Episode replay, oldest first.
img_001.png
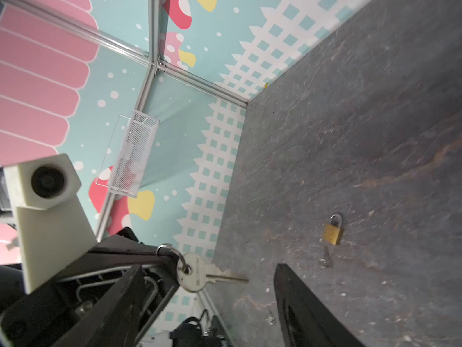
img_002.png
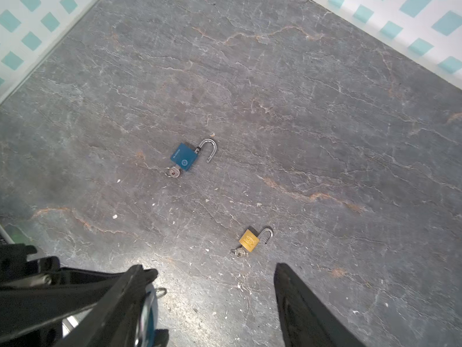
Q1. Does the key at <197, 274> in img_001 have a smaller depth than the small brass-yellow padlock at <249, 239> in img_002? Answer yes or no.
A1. yes

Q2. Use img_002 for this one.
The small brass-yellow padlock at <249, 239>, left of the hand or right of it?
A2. right

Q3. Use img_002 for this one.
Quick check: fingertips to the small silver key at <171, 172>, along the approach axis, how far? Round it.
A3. about 25 cm

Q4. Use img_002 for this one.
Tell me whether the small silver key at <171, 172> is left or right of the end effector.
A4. left

